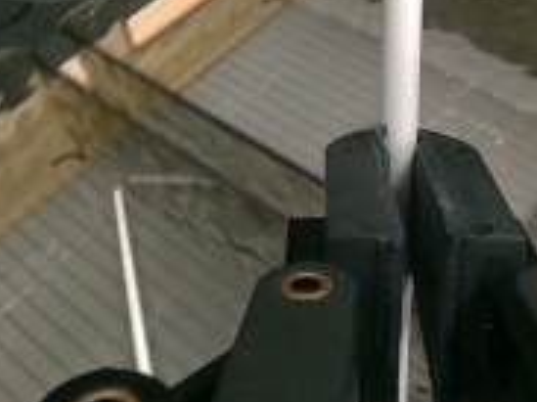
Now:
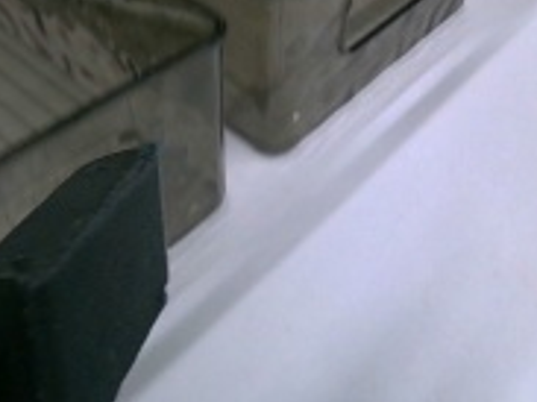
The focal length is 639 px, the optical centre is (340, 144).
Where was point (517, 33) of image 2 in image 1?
out of view
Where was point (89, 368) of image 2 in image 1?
on the gripper
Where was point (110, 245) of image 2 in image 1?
on the gripper
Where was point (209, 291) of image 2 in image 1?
out of view
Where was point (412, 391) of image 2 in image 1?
out of view
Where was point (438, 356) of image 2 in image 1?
out of view
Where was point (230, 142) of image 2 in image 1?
hidden
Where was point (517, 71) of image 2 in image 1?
out of view
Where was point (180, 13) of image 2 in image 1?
hidden
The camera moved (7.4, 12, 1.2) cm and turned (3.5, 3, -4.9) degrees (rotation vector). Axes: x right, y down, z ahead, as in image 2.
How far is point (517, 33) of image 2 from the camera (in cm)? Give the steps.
Same point in image 1: out of view, so can't triangulate
Depth ≈ 32.1 cm
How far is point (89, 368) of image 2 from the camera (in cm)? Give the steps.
Same point in image 1: it moves with the camera, so can't triangulate
Depth ≈ 7.2 cm
